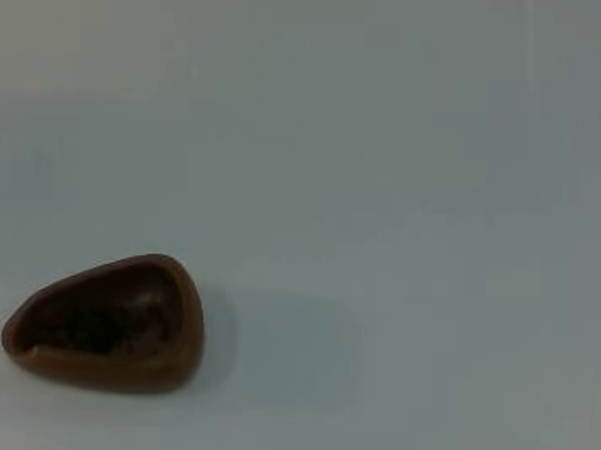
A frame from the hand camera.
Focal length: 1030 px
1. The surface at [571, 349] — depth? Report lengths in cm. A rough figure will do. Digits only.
50
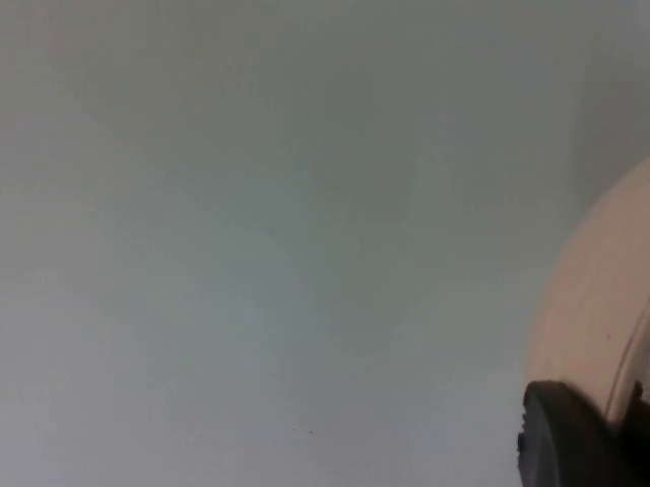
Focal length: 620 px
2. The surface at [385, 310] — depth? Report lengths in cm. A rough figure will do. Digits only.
27
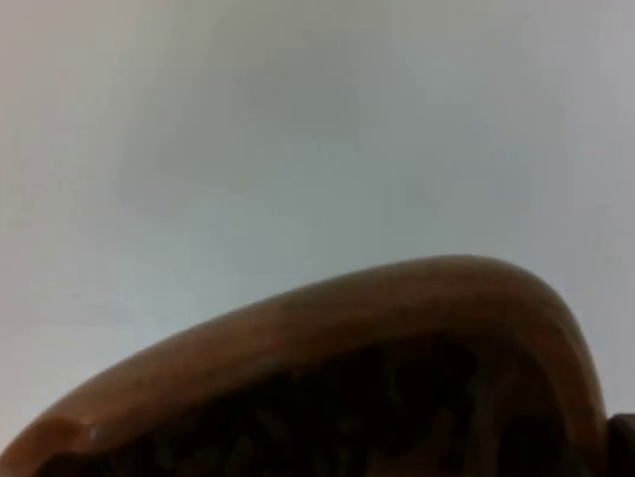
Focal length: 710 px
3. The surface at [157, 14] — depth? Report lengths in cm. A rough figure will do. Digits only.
28
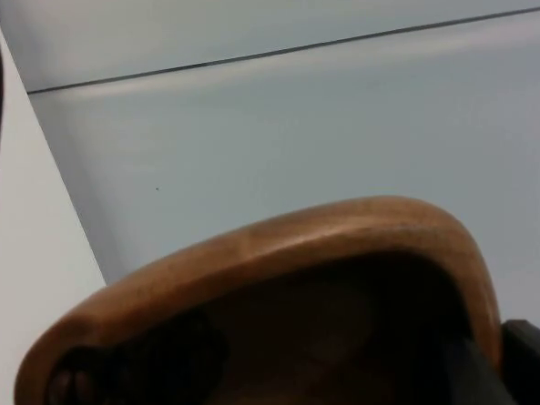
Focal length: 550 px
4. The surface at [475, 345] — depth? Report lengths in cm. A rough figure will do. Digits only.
11
